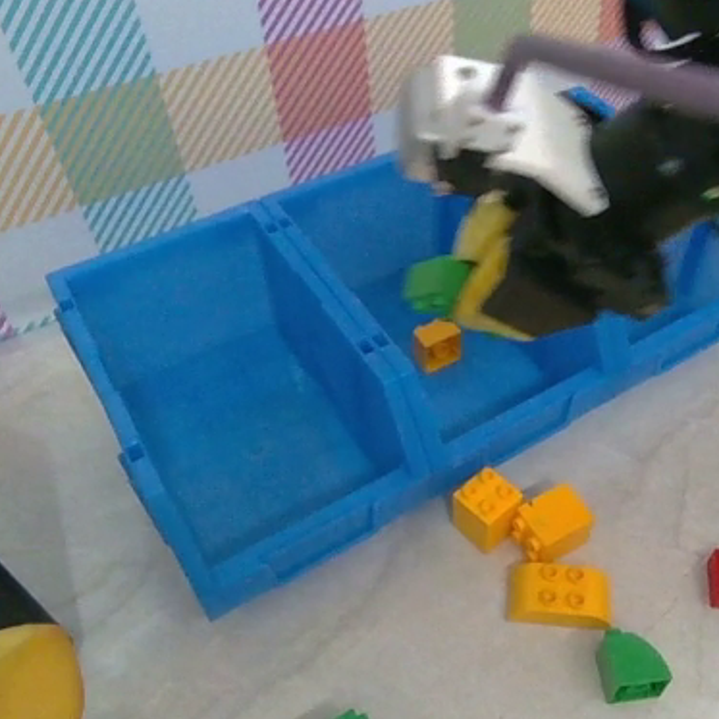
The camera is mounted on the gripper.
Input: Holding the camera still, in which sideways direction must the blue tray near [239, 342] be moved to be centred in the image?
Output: Right.
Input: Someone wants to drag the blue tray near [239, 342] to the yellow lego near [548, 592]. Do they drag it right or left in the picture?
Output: Right.
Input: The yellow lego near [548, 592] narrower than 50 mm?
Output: Yes.
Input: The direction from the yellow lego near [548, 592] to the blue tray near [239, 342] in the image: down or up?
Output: Up.
